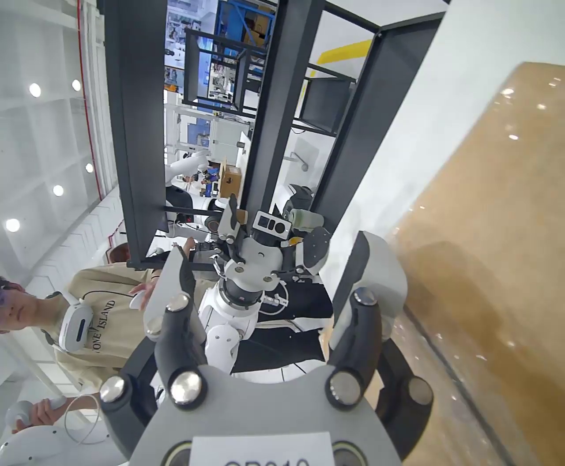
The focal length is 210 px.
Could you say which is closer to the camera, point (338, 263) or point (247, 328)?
point (247, 328)

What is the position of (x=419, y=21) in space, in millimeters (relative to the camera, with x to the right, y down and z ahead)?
(376, -542, 485)

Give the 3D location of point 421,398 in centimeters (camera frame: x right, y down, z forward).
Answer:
(4.8, 5.3, 6.5)

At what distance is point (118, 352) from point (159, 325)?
40.40 inches

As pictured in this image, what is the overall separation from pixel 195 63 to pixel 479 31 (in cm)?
128.6

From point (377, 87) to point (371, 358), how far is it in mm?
849

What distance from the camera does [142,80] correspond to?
0.461m

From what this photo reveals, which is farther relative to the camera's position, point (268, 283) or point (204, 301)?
point (204, 301)

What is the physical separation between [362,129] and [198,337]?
33.02 inches

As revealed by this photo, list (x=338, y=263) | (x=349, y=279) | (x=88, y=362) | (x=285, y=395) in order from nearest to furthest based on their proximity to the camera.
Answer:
(x=285, y=395) → (x=349, y=279) → (x=338, y=263) → (x=88, y=362)

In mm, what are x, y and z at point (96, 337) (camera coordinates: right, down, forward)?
(-691, 410, 817)

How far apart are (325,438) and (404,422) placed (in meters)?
0.031

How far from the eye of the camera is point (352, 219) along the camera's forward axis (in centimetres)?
43.4

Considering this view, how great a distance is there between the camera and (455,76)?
251mm

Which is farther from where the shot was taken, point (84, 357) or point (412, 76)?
point (84, 357)

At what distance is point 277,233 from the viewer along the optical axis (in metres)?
0.335

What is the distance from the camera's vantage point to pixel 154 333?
77 mm

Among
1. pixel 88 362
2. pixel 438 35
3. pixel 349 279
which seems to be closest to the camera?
pixel 349 279

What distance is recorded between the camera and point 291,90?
1.376 feet

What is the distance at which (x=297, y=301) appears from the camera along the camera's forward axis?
0.843 metres

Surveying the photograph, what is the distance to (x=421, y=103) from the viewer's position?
299 millimetres

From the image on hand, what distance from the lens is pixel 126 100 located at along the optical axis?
40.2cm
